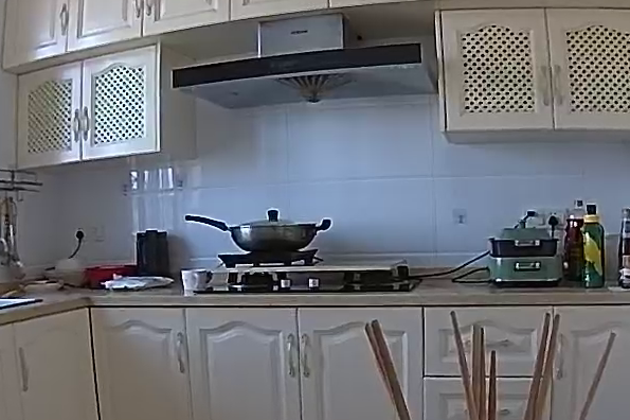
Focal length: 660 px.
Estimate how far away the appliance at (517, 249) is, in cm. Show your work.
Actual size: about 23.8 cm
Endpoints: (489, 249), (561, 249)
Size in the image = 561 - 489 = 72 px
Distance = focal length * actual size / size in the image = 660 * 23.8 / 72 = 218.2 cm
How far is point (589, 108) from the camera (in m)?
2.06
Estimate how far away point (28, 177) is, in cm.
265.9
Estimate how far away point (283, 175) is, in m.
2.60
